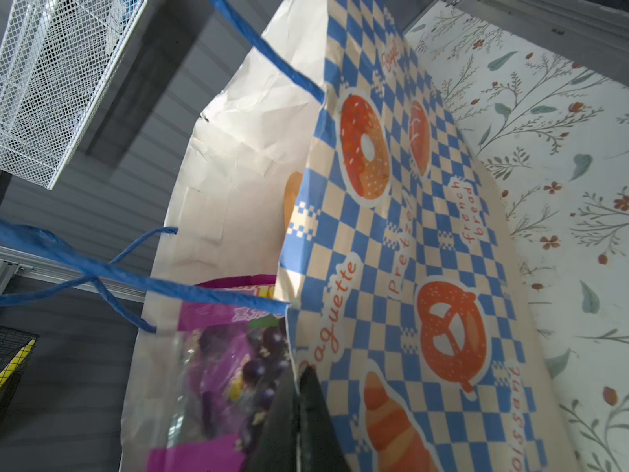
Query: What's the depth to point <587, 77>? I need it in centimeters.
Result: 29.3
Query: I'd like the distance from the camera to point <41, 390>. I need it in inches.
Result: 24.8
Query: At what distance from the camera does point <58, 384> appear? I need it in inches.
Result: 26.0
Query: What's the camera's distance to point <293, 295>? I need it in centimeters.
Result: 9.2
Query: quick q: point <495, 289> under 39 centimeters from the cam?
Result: Yes
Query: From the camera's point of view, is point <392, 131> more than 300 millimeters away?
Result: No
